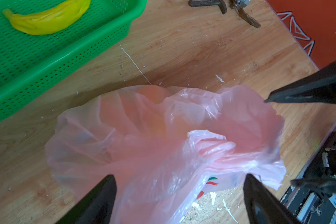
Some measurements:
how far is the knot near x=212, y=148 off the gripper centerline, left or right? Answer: Right by 3.1 centimeters.
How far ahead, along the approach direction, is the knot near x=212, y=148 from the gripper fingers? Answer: 3.6 centimeters.
